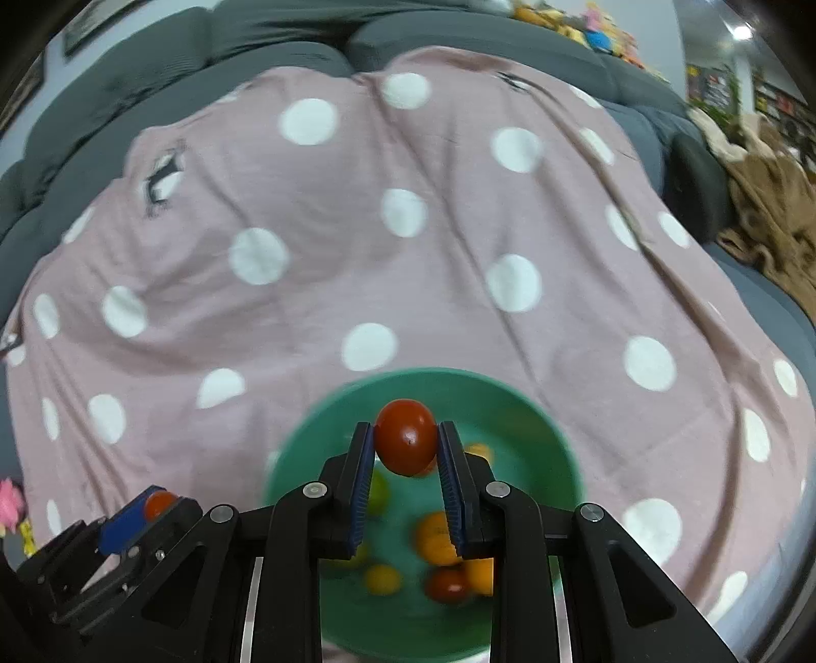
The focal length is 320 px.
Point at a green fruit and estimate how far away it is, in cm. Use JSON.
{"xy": [381, 493], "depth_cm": 22.4}
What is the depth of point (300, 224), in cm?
33.2
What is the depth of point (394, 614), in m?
0.166
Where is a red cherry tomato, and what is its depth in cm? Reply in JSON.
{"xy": [403, 427], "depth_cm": 11.1}
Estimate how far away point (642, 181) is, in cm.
36.7
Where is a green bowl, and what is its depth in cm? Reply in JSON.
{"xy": [457, 401], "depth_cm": 24.4}
